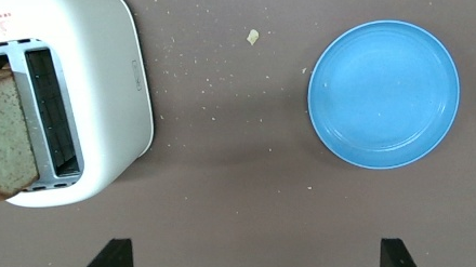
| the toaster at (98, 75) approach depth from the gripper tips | 10.3 inches |
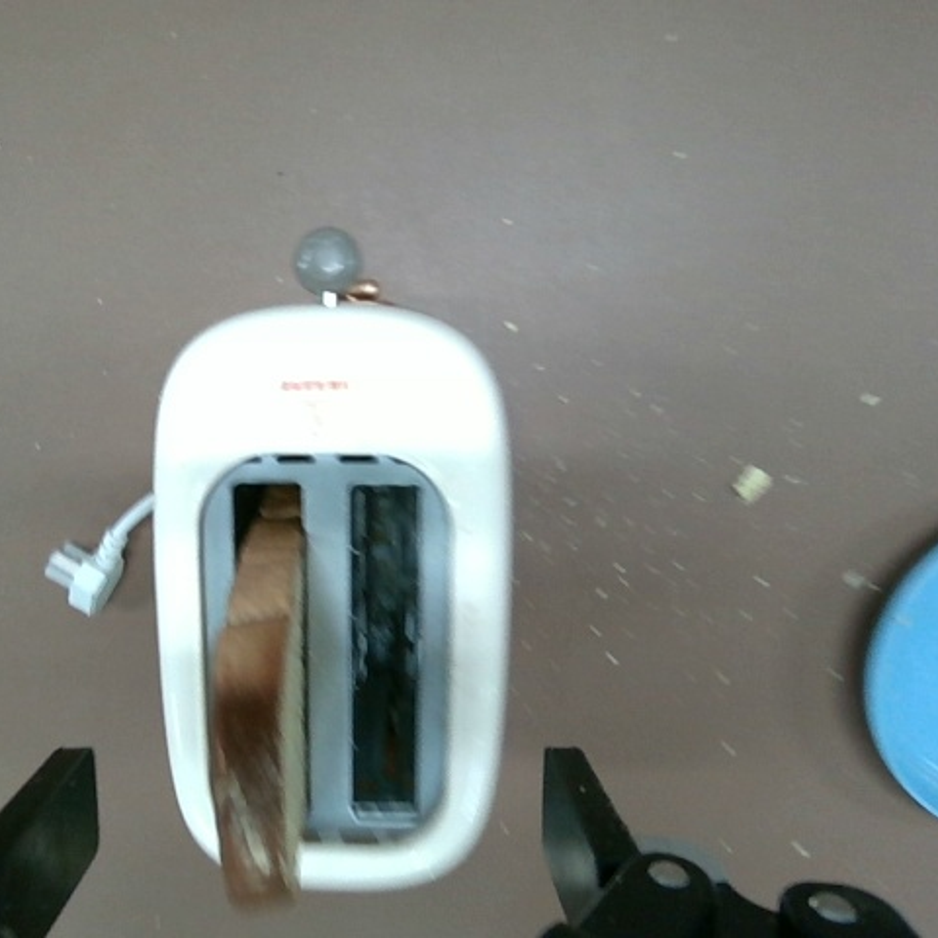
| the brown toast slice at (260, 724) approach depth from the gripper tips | 1.5 inches |
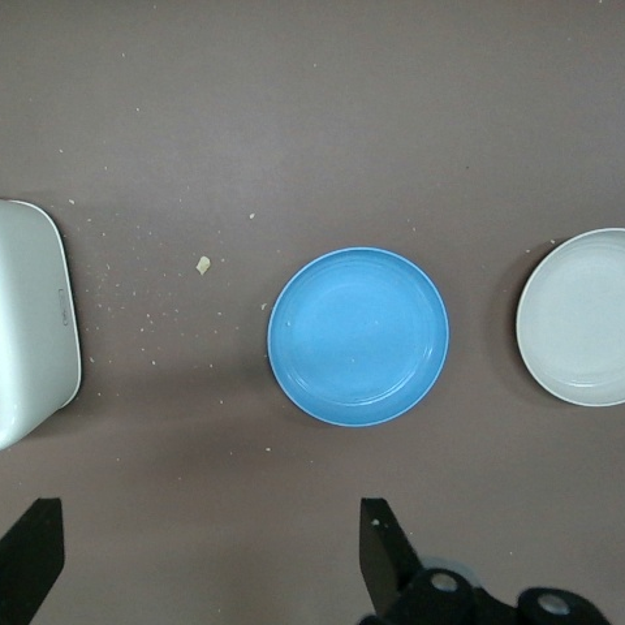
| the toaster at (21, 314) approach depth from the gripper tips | 10.5 inches |
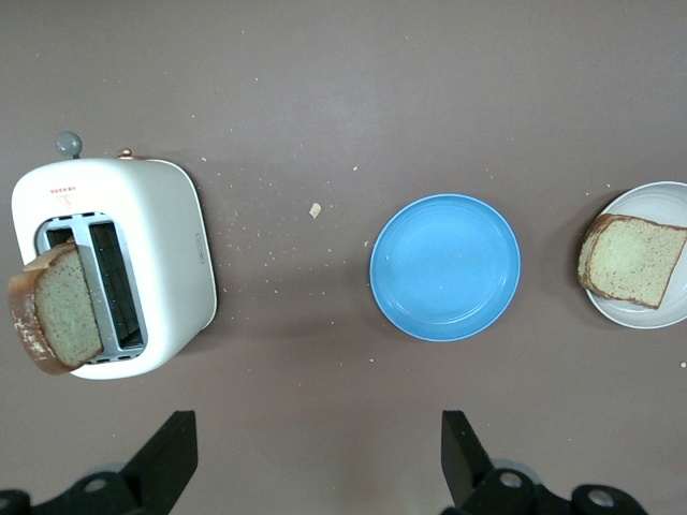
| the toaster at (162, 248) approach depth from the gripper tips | 10.3 inches |
